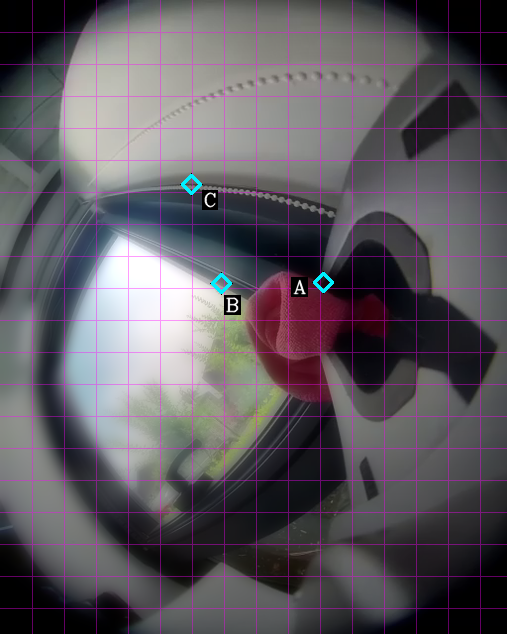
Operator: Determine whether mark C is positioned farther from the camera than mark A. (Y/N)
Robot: Y
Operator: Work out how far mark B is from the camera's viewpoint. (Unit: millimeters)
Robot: 184 mm
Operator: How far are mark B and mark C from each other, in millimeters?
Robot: 125 mm
